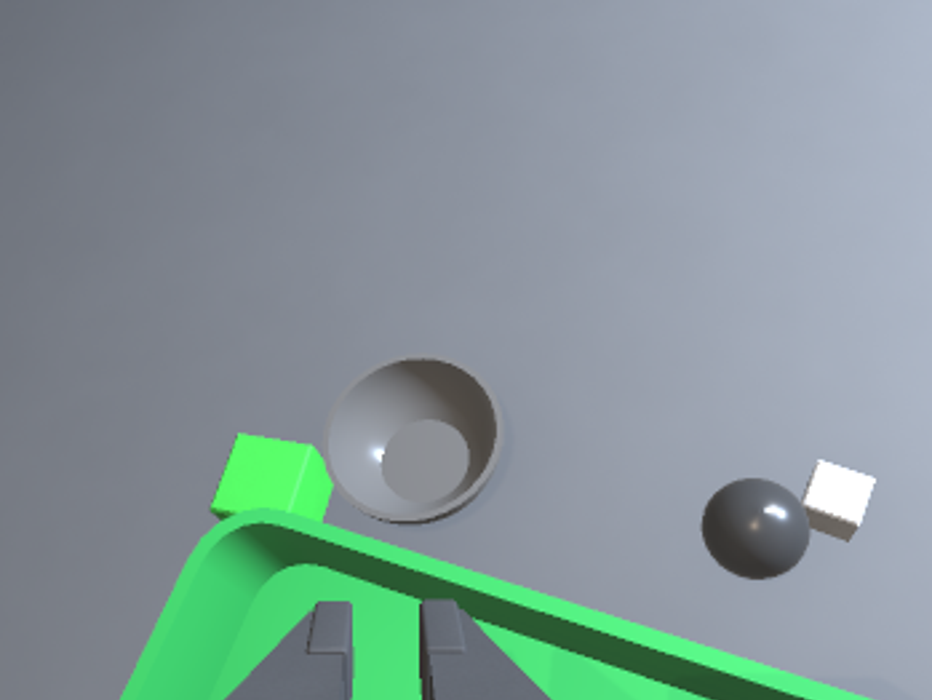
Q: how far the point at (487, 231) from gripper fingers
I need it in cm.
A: 34.3
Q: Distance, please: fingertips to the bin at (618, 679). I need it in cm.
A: 22.1
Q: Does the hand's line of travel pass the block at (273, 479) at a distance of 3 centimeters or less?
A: Nope.
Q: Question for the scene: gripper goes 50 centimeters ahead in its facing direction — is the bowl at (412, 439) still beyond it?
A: Nope.
